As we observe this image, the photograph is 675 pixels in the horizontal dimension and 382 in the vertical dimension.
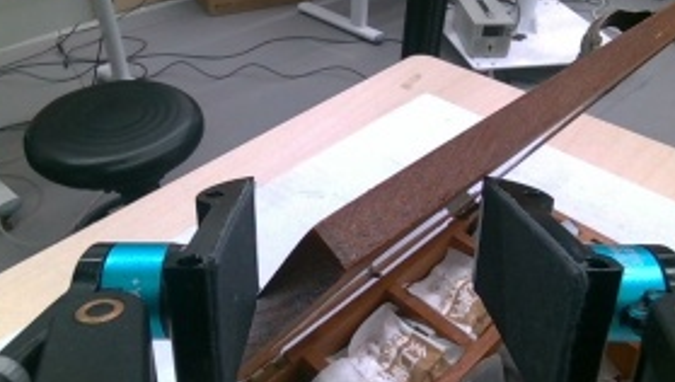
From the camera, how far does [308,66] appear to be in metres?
2.11

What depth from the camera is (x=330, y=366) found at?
0.25 meters

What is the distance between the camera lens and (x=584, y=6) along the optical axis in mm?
2534

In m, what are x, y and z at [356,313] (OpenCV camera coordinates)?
(0.010, 0.066, 0.281)

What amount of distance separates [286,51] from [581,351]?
2227 mm

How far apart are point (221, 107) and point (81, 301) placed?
6.046 ft

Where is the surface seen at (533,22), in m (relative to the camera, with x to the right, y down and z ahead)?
(0.778, -0.668, 2.135)

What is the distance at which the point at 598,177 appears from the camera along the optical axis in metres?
0.47

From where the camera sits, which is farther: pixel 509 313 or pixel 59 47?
pixel 59 47

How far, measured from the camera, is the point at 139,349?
0.06 metres

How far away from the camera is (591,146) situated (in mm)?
529

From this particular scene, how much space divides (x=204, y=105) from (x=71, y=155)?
1.03m

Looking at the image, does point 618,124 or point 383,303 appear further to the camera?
point 618,124

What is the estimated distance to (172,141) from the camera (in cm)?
91.1

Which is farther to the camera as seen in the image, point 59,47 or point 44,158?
point 59,47

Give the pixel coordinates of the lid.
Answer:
[535, 107]

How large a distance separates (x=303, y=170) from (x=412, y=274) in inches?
7.29

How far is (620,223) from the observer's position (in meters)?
0.42
